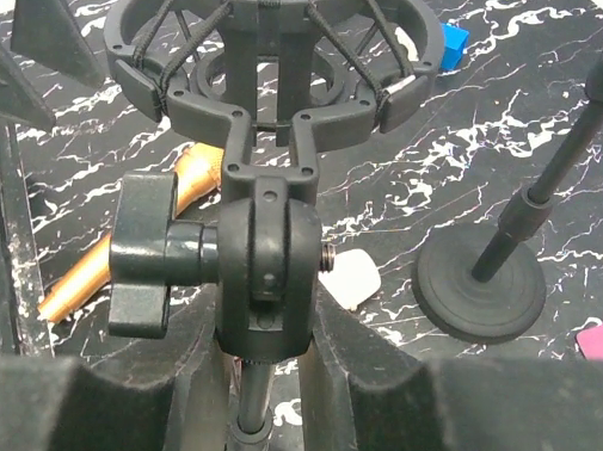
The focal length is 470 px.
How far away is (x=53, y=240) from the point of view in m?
0.47

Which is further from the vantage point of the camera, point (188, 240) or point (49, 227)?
point (49, 227)

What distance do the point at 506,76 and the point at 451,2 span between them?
0.447 feet

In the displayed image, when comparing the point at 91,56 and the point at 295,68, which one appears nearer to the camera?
the point at 295,68

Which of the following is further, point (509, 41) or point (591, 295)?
point (509, 41)

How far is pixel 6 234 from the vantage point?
0.49m

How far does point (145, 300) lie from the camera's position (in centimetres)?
7.5

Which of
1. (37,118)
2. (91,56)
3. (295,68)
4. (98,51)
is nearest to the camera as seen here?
(295,68)

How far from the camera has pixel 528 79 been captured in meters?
0.53

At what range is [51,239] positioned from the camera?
0.47 m

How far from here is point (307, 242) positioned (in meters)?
0.08

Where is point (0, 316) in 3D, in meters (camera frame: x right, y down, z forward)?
(-0.295, 0.090, 0.439)

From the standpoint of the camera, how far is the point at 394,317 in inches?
16.32

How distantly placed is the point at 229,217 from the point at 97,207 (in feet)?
1.51

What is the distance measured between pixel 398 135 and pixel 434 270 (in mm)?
162

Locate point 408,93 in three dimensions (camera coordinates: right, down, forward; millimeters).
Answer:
(25, -31, 113)

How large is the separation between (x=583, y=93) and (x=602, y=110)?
13.88 inches

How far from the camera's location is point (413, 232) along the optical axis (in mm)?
452

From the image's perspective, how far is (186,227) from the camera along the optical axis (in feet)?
0.25

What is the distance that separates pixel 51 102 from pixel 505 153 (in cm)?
53.1

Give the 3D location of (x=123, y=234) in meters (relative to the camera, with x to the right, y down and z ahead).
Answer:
(-0.028, 0.001, 0.073)

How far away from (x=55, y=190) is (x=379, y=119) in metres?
0.48

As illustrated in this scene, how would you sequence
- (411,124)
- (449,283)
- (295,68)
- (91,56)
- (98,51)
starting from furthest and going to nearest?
1. (98,51)
2. (411,124)
3. (449,283)
4. (91,56)
5. (295,68)
